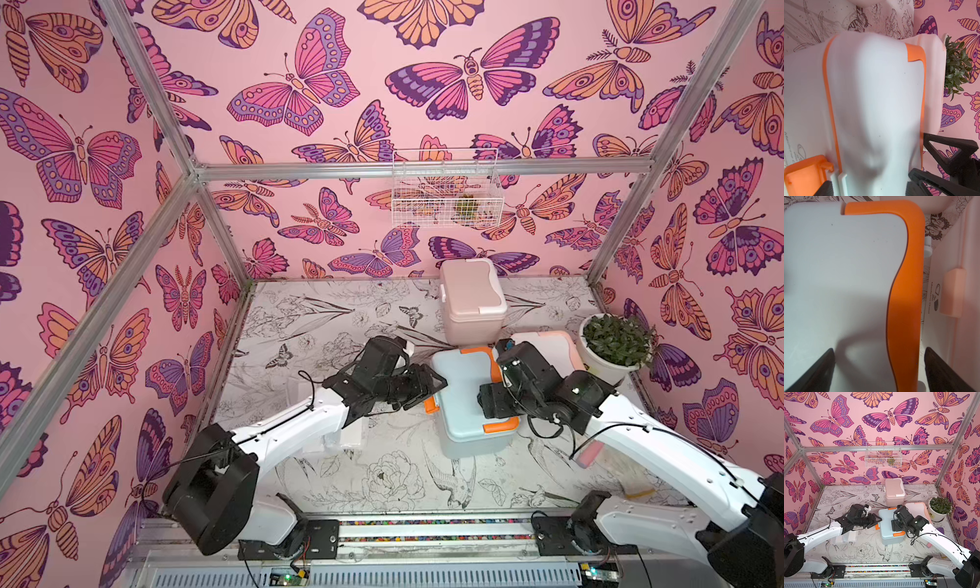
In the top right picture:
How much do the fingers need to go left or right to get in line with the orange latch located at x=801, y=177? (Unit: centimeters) left 5.1 centimeters
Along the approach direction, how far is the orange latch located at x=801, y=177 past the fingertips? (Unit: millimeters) 6 millimeters
